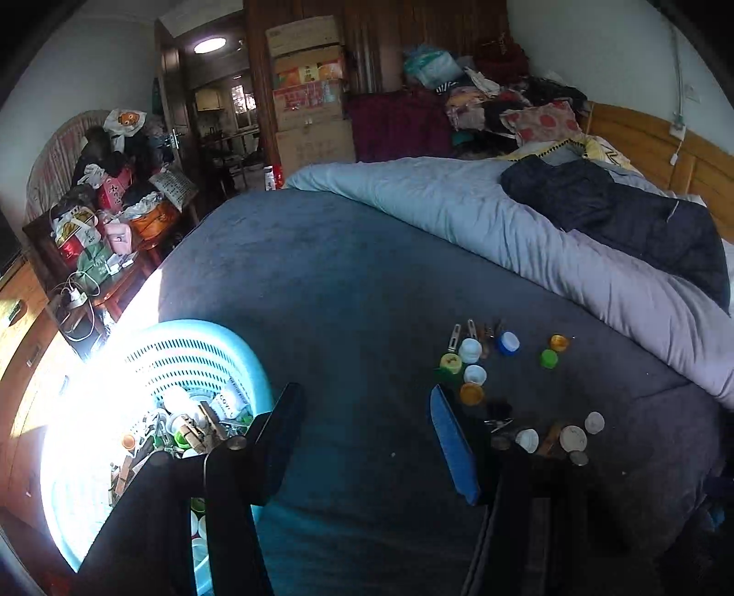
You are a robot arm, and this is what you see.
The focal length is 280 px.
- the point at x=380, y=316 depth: 48.6 centimeters
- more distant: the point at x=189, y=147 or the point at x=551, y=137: the point at x=189, y=147
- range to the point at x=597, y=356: 35.9 centimeters
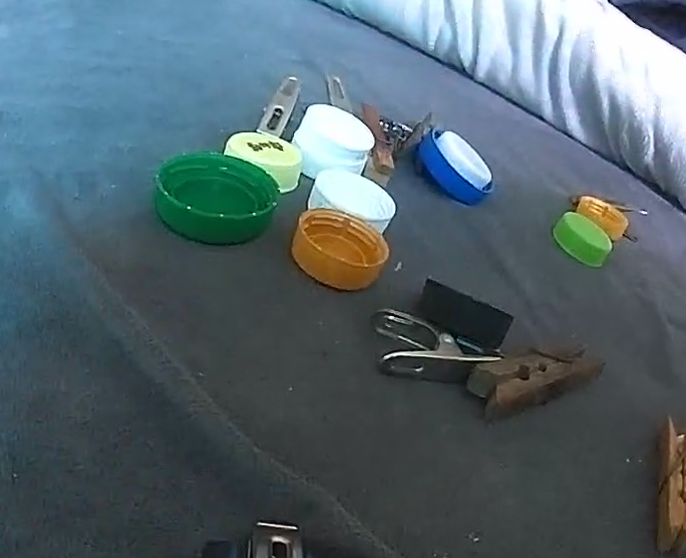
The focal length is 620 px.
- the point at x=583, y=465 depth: 18.8 centimeters
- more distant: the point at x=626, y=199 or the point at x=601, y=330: the point at x=626, y=199
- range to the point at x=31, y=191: 20.8 centimeters
